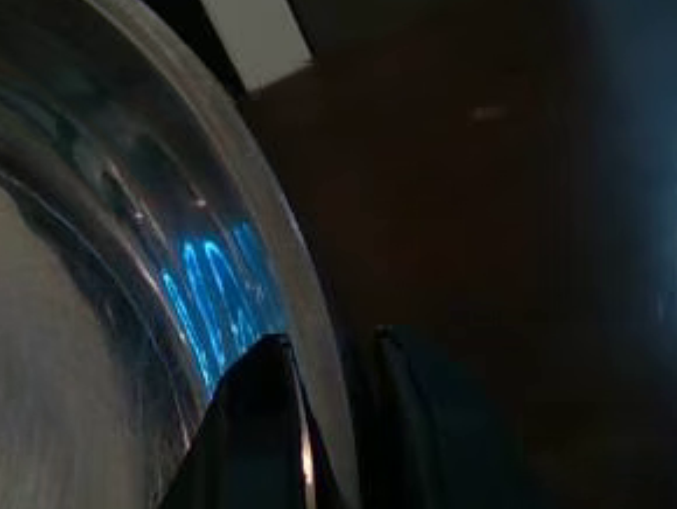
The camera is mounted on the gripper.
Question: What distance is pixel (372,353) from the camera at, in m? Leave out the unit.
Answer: 0.094

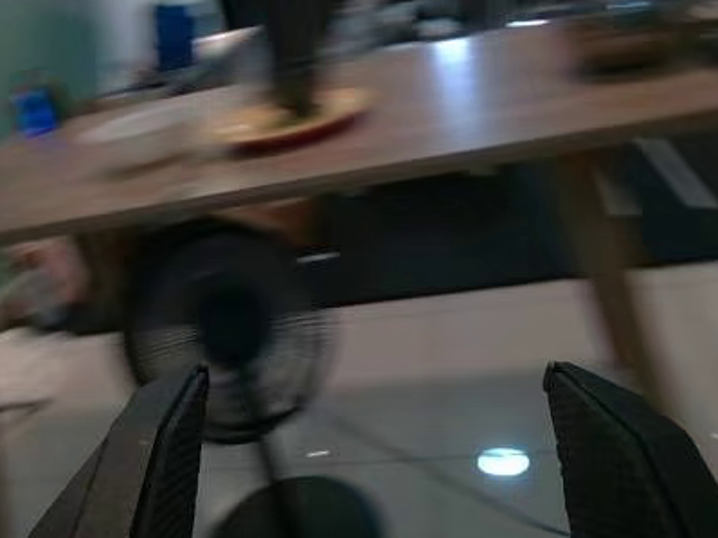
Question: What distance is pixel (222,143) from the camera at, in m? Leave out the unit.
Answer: 0.920

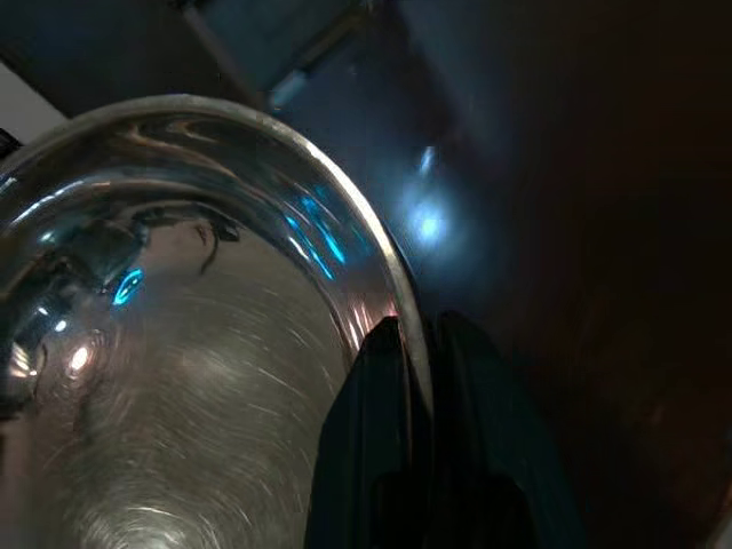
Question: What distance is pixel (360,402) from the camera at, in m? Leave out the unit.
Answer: 0.077

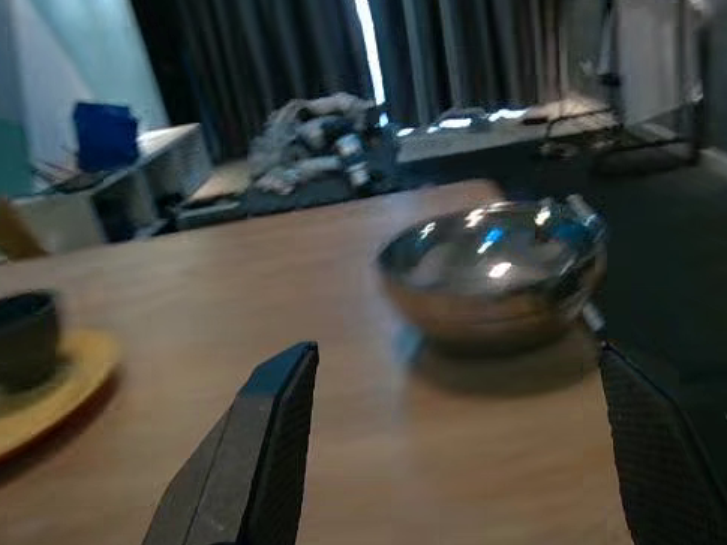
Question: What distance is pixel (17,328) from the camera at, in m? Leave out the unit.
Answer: 0.471

